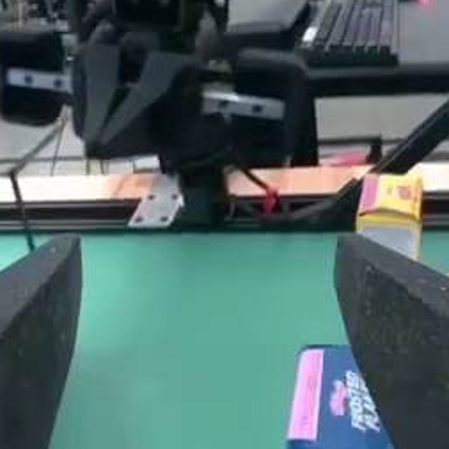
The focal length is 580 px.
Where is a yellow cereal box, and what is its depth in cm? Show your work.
Location: (387, 222)
Edges: (357, 217), (419, 217)
Size in the image = 419 - 357 = 62 px
Real size ≈ 4.1 cm
Depth = focal length · real size / size in the image = 580 · 4.1 / 62 = 38.4 cm
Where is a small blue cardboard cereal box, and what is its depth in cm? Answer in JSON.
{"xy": [336, 430], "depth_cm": 24.5}
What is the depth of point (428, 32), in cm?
111.2
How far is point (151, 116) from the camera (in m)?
0.319
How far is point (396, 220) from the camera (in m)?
0.394
